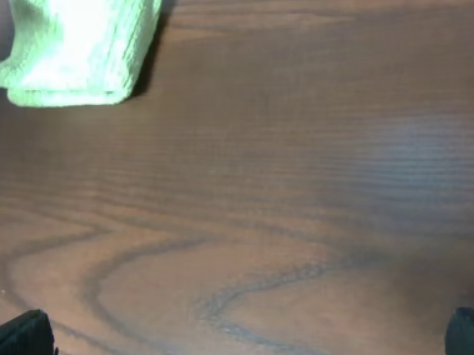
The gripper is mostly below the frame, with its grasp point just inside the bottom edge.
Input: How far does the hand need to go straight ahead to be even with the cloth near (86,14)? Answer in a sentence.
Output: The along-axis distance from the fingertips to the cloth works out to 31.8 cm.
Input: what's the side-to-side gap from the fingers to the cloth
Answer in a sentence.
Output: The left/right gap between the gripper fingers and the cloth measures 14.0 cm left.
